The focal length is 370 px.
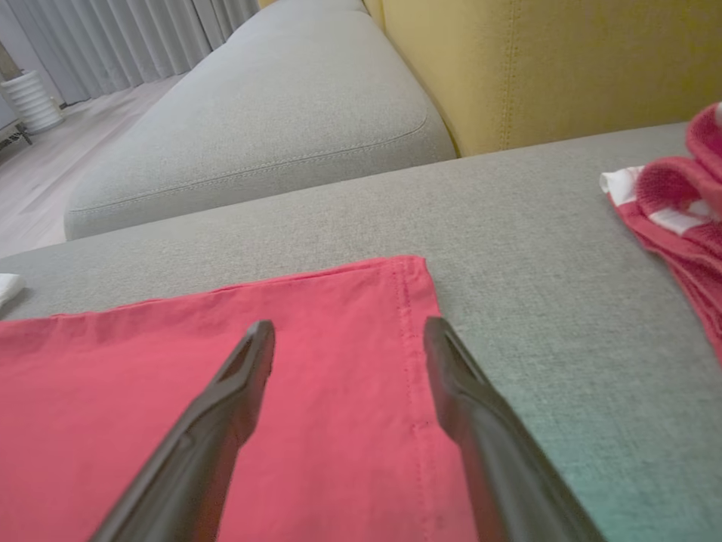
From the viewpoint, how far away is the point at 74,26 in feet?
9.814

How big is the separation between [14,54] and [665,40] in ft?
13.486

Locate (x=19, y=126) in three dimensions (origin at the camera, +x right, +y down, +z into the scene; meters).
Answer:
(-2.412, -1.026, 2.519)

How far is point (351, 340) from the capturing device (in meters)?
0.155

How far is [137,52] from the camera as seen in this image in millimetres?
3161

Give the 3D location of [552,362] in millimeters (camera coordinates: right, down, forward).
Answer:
(71, 34, 138)

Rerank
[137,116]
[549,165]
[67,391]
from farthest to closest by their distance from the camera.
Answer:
[137,116]
[549,165]
[67,391]

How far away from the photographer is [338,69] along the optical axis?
638 mm

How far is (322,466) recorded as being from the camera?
0.118 m

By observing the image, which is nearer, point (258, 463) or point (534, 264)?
point (258, 463)

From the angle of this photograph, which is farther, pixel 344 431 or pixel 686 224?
pixel 686 224

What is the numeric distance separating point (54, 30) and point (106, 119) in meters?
1.304

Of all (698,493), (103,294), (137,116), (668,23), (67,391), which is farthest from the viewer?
(137,116)

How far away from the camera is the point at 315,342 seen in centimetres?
15.9

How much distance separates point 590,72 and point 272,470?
42.7 cm

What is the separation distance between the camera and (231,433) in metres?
0.073

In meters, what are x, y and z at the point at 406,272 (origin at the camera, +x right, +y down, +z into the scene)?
(0.021, 0.001, 0.177)

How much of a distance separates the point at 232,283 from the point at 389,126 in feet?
1.129

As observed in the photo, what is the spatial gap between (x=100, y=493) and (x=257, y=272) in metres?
0.124

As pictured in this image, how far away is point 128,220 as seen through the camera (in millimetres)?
479

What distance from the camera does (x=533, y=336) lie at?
0.485 ft

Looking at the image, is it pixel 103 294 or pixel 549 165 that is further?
pixel 549 165

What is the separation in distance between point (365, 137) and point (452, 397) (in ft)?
1.420
